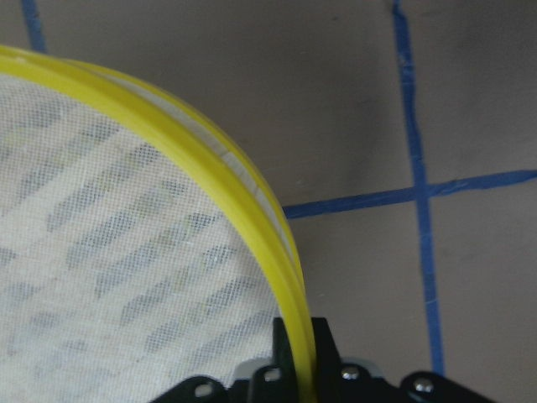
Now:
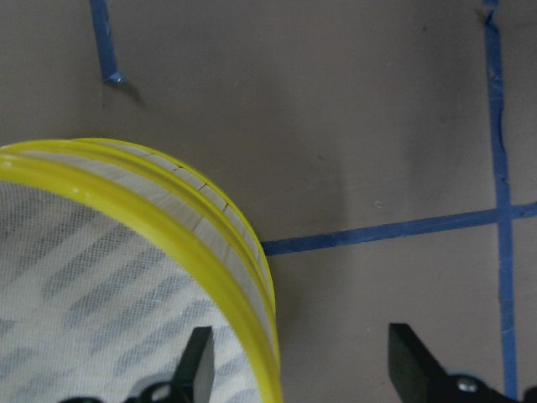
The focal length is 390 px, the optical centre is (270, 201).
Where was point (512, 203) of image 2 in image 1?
[428, 182]
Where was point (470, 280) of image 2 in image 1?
[391, 255]
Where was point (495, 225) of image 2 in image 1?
[414, 202]
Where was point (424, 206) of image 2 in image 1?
[344, 186]
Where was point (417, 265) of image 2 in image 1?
[340, 242]
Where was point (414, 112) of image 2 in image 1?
[331, 97]
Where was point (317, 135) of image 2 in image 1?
[240, 122]
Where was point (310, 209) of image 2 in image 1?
hidden
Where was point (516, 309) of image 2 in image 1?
[437, 281]
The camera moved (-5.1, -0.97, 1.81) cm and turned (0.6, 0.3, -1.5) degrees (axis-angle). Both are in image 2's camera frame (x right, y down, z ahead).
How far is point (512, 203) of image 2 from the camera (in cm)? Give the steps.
In image 1: (428, 182)
Lens distortion: small
Corrected for the turn = (428, 182) rotated by (-0.6, -0.3, 1.5) degrees = (426, 190)
Disparity in x = 426 - 512 = -86 px
Pixels from centre = 426 - 270 = 156 px
Depth = (focal length * move right - pixels from centre * move ahead) / disparity = (390 * (-5.1) - 156 * 1.81) / (-86) = (-1989 - 282.36) / (-86) = -2271.36 / (-86) = 26.4 cm
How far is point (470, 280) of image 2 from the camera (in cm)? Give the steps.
In image 1: (391, 255)
Lens distortion: small
Corrected for the turn = (391, 255) rotated by (-0.6, -0.3, 1.5) degrees = (387, 262)
Disparity in x = 387 - 470 = -83 px
Pixels from centre = 387 - 270 = 117 px
Depth = (focal length * move right - pixels from centre * move ahead) / disparity = (390 * (-5.1) - 117 * 1.81) / (-83) = (-1989 - 211.77) / (-83) = -2200.77 / (-83) = 26.5 cm
